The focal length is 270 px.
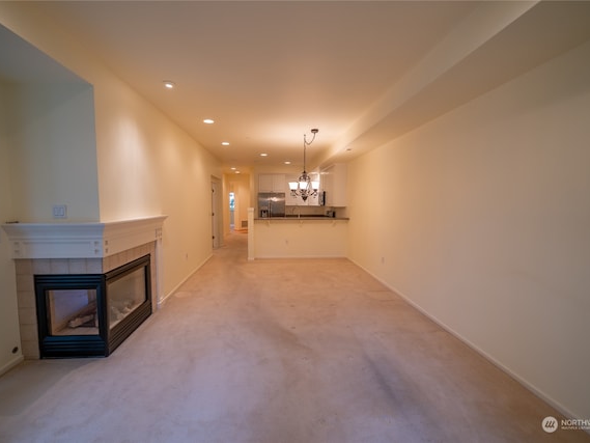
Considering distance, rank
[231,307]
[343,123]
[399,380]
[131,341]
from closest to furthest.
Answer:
[399,380]
[131,341]
[231,307]
[343,123]

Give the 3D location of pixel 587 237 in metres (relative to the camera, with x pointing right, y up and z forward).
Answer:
(1.78, -0.10, 1.72)

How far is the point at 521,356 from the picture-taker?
7.04 ft

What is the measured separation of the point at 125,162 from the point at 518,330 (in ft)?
12.5

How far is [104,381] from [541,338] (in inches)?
127

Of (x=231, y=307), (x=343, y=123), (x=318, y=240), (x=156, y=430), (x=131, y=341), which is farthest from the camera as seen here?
(x=318, y=240)

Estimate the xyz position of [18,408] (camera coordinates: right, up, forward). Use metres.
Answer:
(-1.83, -1.23, 1.75)

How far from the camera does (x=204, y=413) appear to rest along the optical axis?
1.74m

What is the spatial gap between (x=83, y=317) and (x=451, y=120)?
4216 millimetres

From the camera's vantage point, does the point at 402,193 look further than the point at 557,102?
Yes

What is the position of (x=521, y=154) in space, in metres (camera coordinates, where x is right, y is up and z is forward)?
(1.73, 0.52, 2.15)

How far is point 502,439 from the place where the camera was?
5.30ft

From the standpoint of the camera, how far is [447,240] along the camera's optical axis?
3.04m

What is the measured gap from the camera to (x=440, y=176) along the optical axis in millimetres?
3145

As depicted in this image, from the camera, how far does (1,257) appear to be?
2.10m

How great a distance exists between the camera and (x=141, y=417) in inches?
66.8

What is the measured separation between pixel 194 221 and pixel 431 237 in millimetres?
4075

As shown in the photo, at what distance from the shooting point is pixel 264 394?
192cm

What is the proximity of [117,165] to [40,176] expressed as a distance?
1.90 feet

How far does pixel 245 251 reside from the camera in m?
7.49

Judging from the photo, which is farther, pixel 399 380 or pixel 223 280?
pixel 223 280

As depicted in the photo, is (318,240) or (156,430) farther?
(318,240)

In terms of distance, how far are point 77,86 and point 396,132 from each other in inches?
140
